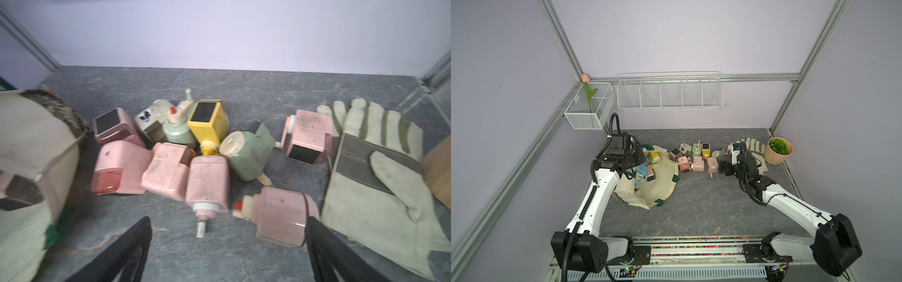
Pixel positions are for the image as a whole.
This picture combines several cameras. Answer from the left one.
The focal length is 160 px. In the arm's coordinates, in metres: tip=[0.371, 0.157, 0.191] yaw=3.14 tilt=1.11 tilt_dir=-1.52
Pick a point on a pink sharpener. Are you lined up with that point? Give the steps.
Pink sharpener: pixel (281, 215)
Going straight down, the gripper lands at: (239, 249)
Gap right in the image ≈ 0.051 m
Gap up in the image ≈ 0.025 m
Image right, in the arm's axes = (cos(yaw), sin(yaw)) = (cos(3.14), sin(3.14)) = (-1.000, 0.002)
Image up, in the arm's axes = (-sin(yaw), cos(yaw)) = (-0.002, -1.000)
Move = gap right × image right + gap up × image up = 0.051 × (-1.000, 0.002) + 0.025 × (-0.002, -1.000) = (-0.051, -0.025) m
Target = tip + move = (0.371, 0.157) + (-0.051, -0.025) = (0.320, 0.132) m
Distance to move = √((-0.051)² + (-0.025)²) = 0.057 m
Lined up (within 0.02 m)? 0.057 ≥ 0.02, so no
